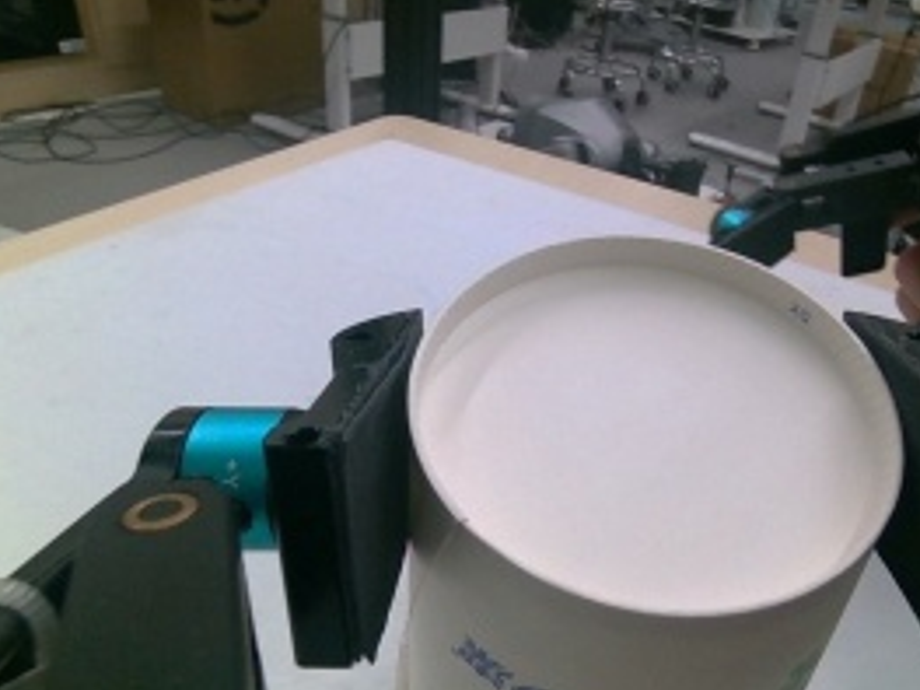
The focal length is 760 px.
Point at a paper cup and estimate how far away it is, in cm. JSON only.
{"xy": [652, 422], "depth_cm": 8.4}
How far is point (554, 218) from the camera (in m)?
0.535
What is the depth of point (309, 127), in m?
2.392
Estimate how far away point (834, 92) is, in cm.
264.7
